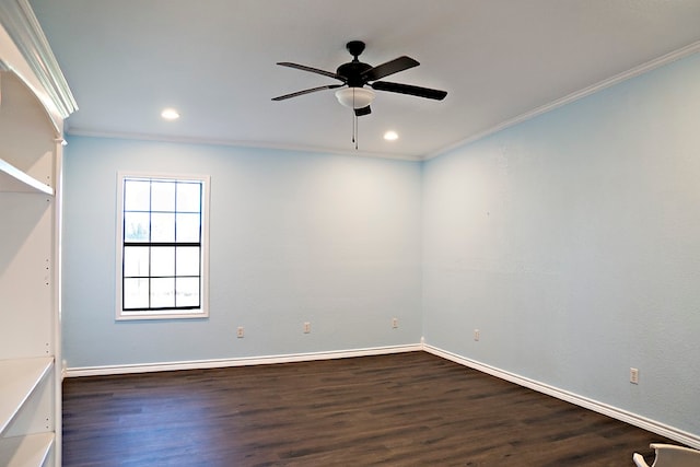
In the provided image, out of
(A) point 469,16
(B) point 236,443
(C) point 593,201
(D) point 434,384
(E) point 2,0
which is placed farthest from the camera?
(D) point 434,384

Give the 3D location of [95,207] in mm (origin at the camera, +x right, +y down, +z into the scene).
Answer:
(-2792, -288, 4828)

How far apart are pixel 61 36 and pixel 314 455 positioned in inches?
123

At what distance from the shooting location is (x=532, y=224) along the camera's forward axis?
14.3 ft

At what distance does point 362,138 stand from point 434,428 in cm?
326

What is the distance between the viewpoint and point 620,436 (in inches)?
123

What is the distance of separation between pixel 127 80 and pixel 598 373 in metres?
4.48

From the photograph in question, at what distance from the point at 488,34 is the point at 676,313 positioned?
2322mm

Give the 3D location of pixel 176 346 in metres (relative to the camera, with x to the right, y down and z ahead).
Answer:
(-1.99, 1.30, 5.05)

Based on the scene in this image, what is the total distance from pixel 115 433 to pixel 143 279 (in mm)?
2203

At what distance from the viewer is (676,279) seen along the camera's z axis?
309 centimetres

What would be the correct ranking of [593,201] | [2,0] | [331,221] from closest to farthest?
[2,0]
[593,201]
[331,221]

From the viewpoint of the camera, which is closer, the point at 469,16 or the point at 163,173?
the point at 469,16

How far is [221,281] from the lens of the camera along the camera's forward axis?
5.23 m

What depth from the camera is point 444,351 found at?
566 centimetres

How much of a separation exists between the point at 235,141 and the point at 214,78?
75.0 inches

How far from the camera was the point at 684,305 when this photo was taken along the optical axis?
120 inches

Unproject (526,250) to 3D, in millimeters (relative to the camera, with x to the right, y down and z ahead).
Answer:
(1776, 176, 4422)

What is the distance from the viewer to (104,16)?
2541 mm

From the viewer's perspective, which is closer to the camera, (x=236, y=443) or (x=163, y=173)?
(x=236, y=443)

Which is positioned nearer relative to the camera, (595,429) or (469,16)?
(469,16)

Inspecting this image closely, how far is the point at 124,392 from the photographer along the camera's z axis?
4191mm

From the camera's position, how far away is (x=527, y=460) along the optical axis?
2809 mm
